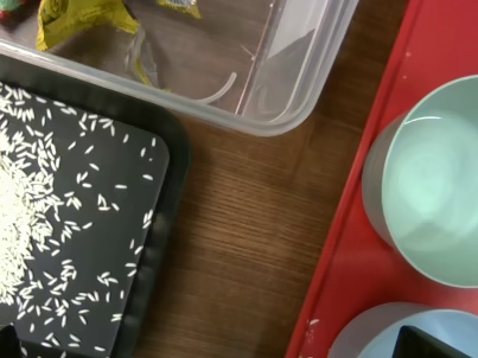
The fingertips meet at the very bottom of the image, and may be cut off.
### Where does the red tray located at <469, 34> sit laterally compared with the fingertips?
Right by 0.170 meters.

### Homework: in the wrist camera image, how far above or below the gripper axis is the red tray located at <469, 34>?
Up by 0.066 meters.

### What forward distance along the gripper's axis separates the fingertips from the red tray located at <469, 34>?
0.206 meters.

